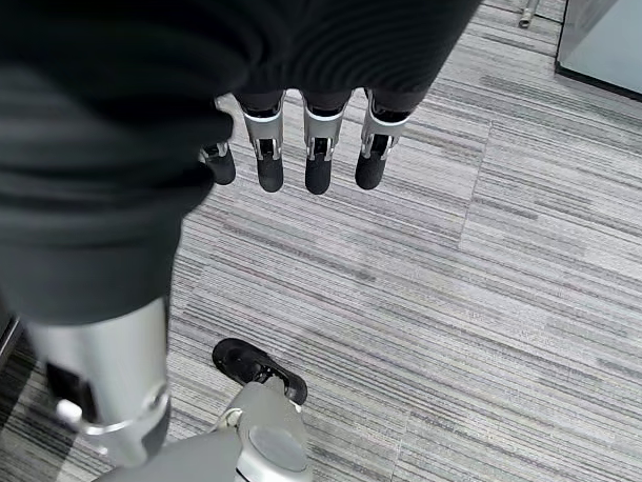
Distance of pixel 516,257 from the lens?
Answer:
0.653 m
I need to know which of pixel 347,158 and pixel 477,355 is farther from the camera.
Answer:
pixel 347,158
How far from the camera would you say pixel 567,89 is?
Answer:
0.759 m
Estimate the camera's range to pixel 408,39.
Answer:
0.080 m
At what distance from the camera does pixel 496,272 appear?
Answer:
0.643 m
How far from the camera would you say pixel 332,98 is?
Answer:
0.126 m
